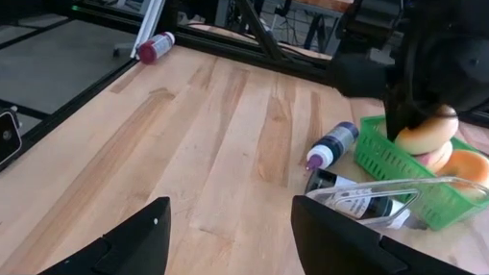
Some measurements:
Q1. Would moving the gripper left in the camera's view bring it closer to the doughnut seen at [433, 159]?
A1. no

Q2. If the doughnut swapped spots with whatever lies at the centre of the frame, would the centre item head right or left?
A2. right

